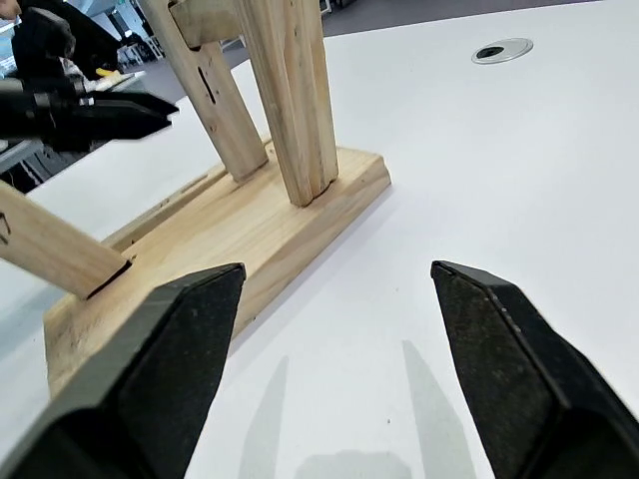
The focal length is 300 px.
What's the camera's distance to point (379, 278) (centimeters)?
It's about 18.1 cm away.
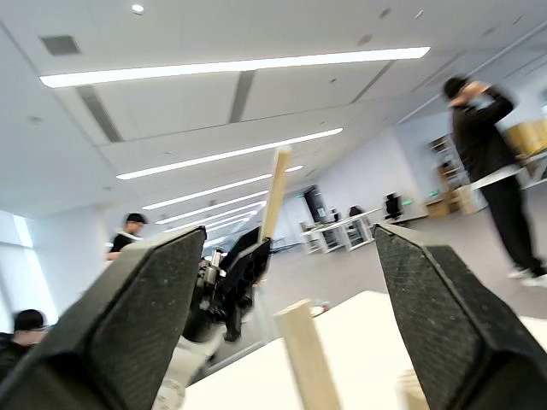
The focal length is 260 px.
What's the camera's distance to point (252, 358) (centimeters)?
It's about 75.7 cm away.
